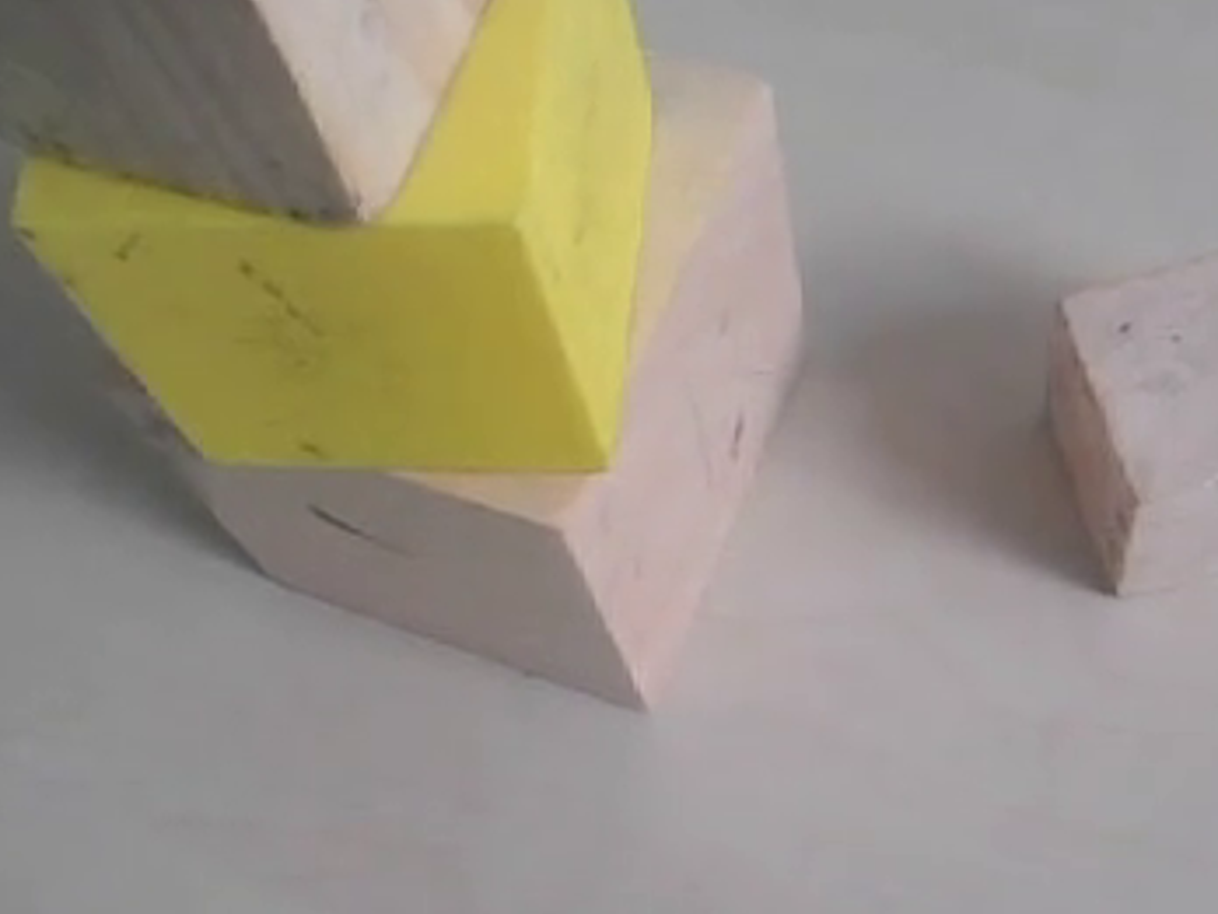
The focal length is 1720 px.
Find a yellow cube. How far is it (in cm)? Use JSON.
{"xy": [449, 330], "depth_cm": 20.6}
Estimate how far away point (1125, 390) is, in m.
0.27
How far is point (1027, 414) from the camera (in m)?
0.31
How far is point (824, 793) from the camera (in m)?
0.29
